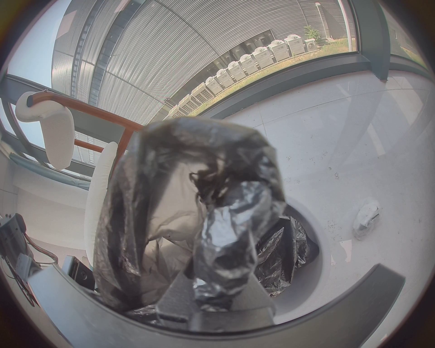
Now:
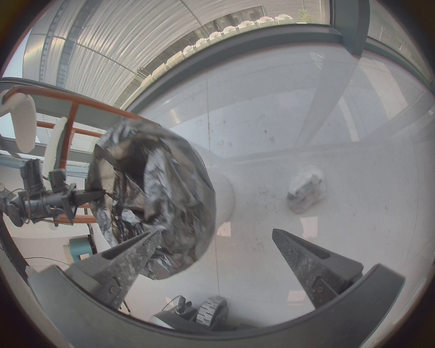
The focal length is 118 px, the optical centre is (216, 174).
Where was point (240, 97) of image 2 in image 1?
[301, 134]
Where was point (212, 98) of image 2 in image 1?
[271, 134]
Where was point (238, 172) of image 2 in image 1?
[309, 208]
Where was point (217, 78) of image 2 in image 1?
[272, 113]
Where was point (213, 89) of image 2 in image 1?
[270, 124]
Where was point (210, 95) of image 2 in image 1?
[268, 130]
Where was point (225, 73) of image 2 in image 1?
[278, 108]
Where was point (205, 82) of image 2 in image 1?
[259, 117]
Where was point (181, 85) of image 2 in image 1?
[231, 119]
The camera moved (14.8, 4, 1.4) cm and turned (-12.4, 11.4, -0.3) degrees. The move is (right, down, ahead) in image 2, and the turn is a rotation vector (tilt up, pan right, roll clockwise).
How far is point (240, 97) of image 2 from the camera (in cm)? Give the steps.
Same point in image 1: (301, 134)
Lens distortion: too large to triangulate
Estimated depth ≈ 34.7 cm
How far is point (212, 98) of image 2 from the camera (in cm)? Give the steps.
Same point in image 1: (271, 134)
Lens distortion: too large to triangulate
Estimated depth ≈ 39.8 cm
